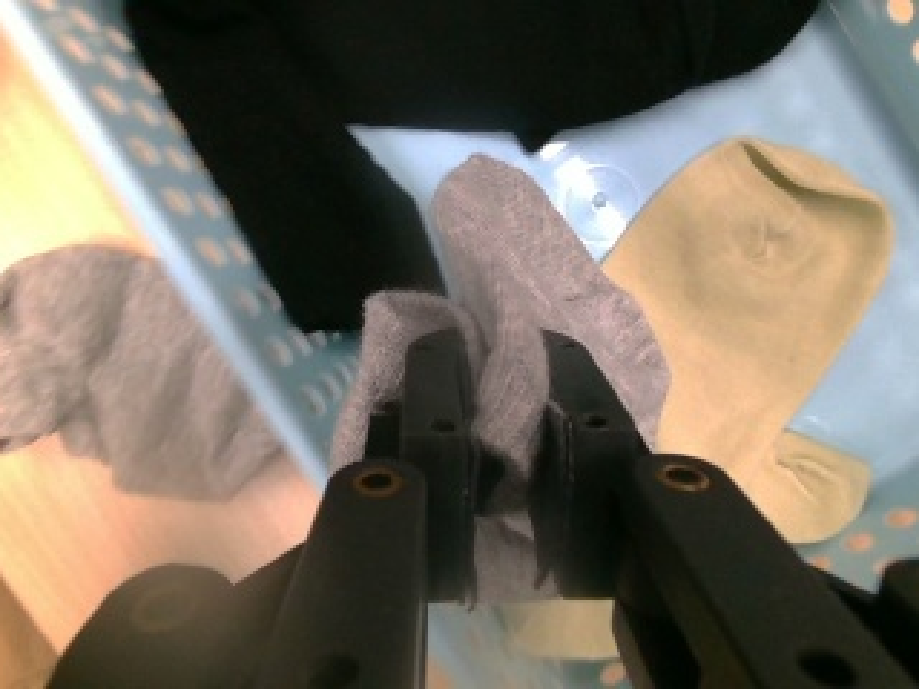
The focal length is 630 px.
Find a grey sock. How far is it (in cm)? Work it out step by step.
Pixel: (107, 374)
Opposite edges: (130, 254), (130, 489)
Size in the image = 489 - 254 = 235 px
Actual size ≈ 8.9 cm
Distance = focal length × actual size / size in the image = 630 × 8.9 / 235 = 23.9 cm
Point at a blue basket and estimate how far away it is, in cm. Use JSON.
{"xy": [900, 93], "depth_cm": 19.1}
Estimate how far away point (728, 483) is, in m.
0.068
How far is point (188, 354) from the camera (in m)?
0.227
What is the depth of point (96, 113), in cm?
14.4
